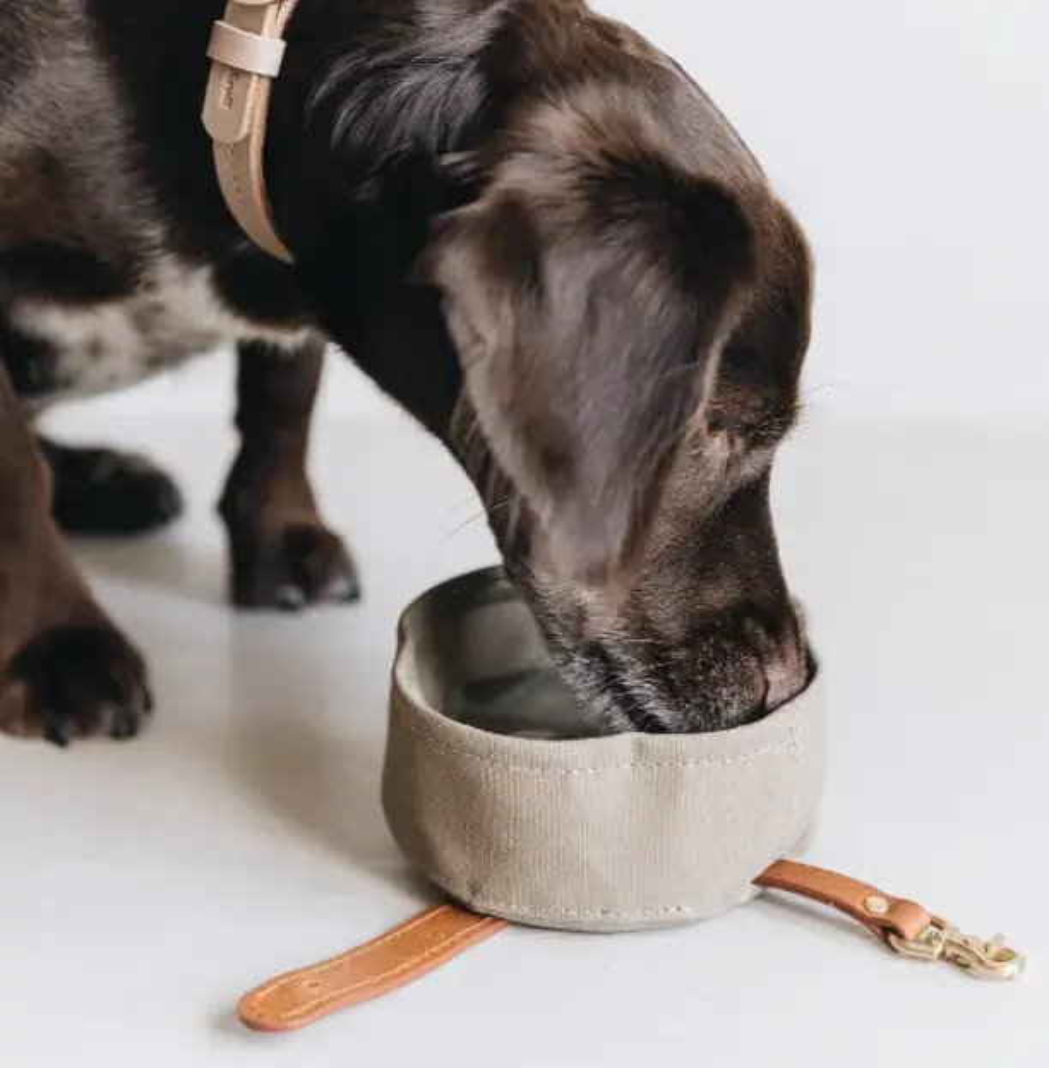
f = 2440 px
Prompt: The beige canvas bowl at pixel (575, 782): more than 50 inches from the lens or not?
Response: no

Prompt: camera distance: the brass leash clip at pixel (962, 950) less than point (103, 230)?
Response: yes

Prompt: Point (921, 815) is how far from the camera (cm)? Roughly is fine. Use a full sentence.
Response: From where the picture was taken, point (921, 815) is about 99 centimetres away.

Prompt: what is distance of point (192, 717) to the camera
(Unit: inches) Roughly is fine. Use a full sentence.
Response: From the viewpoint of this photo, point (192, 717) is 43 inches away.

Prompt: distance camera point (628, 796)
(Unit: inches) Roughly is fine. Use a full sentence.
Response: In this image, the depth of point (628, 796) is roughly 35 inches.

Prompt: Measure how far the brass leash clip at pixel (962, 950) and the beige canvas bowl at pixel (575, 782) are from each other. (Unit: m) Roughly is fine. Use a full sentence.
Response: As the crow flies, the brass leash clip at pixel (962, 950) to the beige canvas bowl at pixel (575, 782) is 0.16 metres.

